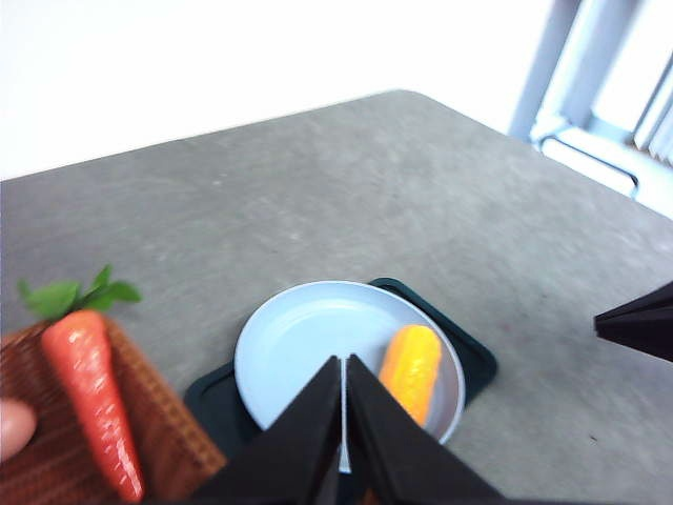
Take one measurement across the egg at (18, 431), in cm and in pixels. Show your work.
True size ≈ 3.3 cm
Edge pixels: (18, 401), (18, 451)
Apparent size = 451 - 401 = 50 px
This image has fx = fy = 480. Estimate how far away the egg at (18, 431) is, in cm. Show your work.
Distance from the camera = focal length · true size / apparent size = 480 · 3.3 / 50 = 31.7 cm
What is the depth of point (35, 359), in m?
0.361
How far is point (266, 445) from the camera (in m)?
0.080
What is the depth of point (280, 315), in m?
0.467
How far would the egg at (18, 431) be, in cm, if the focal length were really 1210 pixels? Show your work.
Distance from the camera = focal length · true size / apparent size = 1210 · 3.3 / 50 = 79.9 cm
